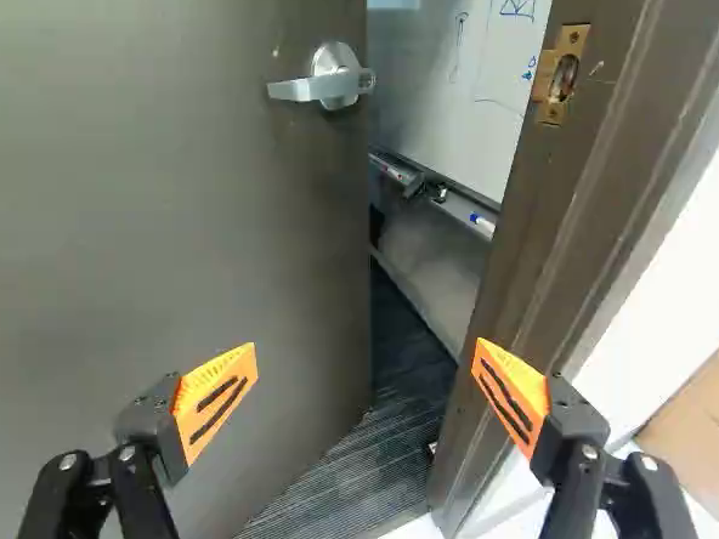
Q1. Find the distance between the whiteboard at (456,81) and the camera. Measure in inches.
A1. 31.3 in.

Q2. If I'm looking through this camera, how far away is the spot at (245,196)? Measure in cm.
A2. Estimated at 43.3 cm.

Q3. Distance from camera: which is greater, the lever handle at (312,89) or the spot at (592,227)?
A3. The lever handle at (312,89).

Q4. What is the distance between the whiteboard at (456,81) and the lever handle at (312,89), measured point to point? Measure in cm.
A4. That's roughly 59.8 cm.

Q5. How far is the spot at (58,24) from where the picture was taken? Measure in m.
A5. It's about 0.252 m away.

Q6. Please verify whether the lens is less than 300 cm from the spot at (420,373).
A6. yep

